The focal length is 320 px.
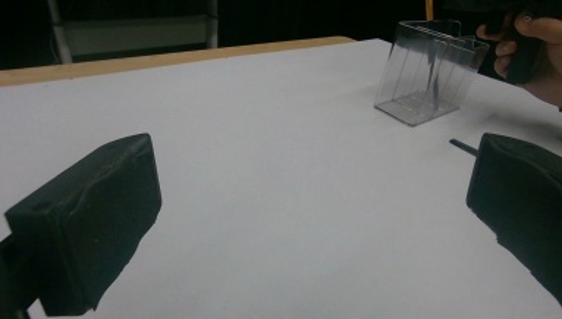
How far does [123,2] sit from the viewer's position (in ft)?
5.10

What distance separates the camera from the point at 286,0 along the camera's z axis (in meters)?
1.82

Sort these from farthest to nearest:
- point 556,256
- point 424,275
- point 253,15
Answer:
1. point 253,15
2. point 424,275
3. point 556,256

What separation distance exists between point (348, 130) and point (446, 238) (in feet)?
0.50

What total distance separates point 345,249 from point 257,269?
59 millimetres

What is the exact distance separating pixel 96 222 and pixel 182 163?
0.660 feet

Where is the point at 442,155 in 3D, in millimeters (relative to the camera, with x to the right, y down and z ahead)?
(165, -5, 319)

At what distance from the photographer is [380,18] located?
1.19 m

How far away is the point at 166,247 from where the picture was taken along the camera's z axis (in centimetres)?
19.1

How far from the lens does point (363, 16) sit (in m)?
1.29

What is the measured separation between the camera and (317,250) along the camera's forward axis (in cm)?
20.2

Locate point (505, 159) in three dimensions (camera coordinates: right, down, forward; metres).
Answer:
(0.053, 0.000, 0.072)

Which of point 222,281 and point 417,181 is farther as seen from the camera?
point 417,181

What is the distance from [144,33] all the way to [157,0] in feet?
0.59

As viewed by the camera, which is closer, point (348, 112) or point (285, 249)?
point (285, 249)

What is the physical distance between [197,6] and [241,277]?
1.90 metres

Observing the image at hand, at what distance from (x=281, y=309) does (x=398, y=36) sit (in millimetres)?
301

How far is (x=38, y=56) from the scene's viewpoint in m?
1.51

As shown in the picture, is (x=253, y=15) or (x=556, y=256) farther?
(x=253, y=15)

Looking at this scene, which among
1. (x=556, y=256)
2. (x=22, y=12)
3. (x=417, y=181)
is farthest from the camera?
(x=22, y=12)

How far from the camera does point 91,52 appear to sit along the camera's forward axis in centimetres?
152.1

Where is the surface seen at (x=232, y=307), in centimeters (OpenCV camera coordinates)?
(-2.5, 7.6, 16.5)

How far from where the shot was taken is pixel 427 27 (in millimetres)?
376
